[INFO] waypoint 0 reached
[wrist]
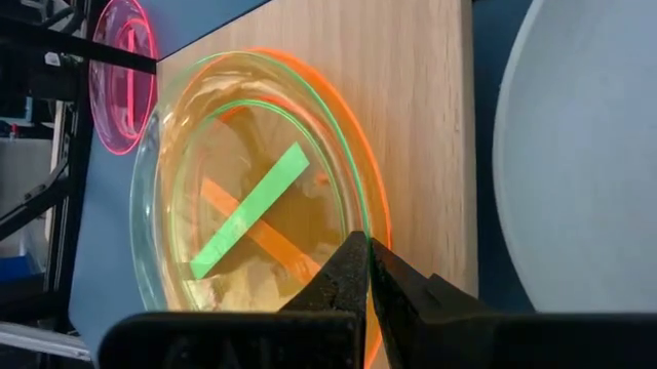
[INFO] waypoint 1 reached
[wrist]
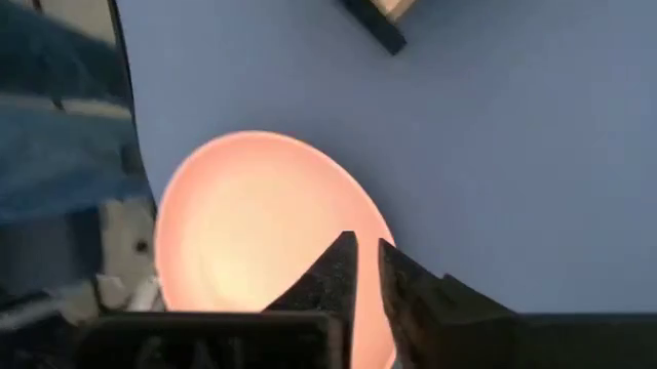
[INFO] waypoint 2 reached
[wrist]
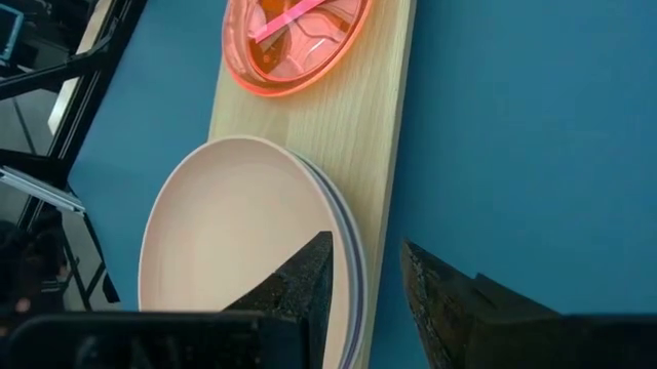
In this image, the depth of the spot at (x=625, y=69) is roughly 7.7 in.
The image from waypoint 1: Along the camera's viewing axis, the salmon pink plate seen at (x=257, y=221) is 9.7 in out.
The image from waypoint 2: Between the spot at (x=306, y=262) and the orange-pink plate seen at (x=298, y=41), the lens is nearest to the spot at (x=306, y=262).
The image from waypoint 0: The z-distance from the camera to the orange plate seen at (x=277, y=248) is 5.8 in.
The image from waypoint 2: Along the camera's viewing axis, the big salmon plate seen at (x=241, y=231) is 9.9 in out.
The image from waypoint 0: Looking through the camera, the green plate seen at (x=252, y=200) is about 6.2 in away.
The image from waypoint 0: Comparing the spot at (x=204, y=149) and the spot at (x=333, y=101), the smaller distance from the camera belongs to the spot at (x=333, y=101).
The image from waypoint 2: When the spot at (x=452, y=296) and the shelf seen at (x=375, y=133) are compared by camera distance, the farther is the shelf seen at (x=375, y=133).
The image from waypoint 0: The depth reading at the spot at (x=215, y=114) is 6.6 in.
